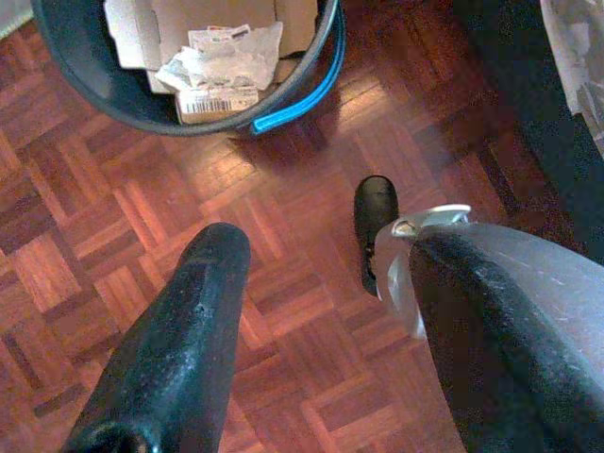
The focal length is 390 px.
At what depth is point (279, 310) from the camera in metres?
0.651

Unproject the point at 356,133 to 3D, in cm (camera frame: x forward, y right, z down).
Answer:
(62.0, 8.3, -15.0)

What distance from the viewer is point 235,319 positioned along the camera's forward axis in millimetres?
81

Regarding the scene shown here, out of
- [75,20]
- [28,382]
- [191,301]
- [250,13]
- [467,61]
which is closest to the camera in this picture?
[191,301]

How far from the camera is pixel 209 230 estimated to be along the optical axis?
94mm

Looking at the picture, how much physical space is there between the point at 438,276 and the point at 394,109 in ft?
1.885

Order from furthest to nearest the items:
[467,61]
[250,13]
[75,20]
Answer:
1. [467,61]
2. [250,13]
3. [75,20]

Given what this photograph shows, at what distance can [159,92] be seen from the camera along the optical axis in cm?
46.7

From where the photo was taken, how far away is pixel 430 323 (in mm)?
93

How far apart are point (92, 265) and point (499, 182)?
70.3 cm

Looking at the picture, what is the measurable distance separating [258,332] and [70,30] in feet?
1.618

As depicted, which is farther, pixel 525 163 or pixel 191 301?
pixel 525 163

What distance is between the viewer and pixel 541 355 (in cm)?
5.5

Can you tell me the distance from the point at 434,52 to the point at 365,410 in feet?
1.965

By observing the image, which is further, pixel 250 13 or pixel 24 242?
pixel 24 242

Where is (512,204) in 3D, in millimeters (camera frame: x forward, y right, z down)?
(610, 333, -35)

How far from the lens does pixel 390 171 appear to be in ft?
2.040

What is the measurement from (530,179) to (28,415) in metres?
0.976

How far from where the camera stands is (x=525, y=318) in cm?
5.9

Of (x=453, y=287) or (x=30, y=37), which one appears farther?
(x=30, y=37)

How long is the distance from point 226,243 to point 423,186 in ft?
1.897

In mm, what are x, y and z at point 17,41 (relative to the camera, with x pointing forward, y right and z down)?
(637, -479, -308)

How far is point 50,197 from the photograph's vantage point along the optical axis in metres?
0.669
